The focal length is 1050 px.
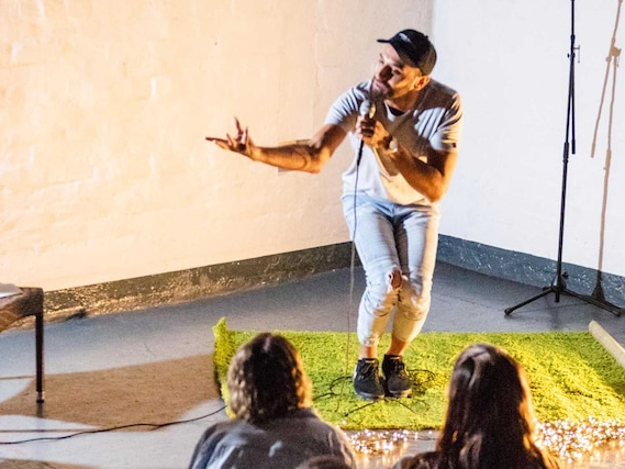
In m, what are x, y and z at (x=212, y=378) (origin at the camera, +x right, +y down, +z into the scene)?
(-0.46, 0.67, 4.92)

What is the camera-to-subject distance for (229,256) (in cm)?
633

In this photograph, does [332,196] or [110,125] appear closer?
[110,125]

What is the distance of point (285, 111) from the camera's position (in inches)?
250

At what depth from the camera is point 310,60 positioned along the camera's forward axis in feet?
21.0

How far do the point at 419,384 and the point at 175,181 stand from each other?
197 cm

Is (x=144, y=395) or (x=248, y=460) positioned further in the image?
(x=144, y=395)

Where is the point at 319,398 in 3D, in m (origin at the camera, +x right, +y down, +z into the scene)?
(0.03, 0.72, 4.64)

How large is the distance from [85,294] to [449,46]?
2883 mm

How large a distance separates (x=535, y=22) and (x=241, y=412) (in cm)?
441

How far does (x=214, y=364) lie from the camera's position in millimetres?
5078

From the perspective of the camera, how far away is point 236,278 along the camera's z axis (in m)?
6.38

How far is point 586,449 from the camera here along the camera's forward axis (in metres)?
4.22

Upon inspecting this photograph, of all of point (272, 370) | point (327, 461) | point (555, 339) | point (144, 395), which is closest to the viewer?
point (327, 461)

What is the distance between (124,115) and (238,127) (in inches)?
82.9

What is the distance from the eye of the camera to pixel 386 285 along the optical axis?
448 cm

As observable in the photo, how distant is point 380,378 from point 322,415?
48 cm

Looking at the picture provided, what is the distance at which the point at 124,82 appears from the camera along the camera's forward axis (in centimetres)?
565

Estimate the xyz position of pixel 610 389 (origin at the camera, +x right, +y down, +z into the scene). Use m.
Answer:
(1.38, 0.72, 4.82)

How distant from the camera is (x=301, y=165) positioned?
4126mm

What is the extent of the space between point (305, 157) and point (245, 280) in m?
2.39

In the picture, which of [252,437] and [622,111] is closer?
[252,437]

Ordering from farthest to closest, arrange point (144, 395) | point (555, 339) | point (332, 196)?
point (332, 196) → point (555, 339) → point (144, 395)
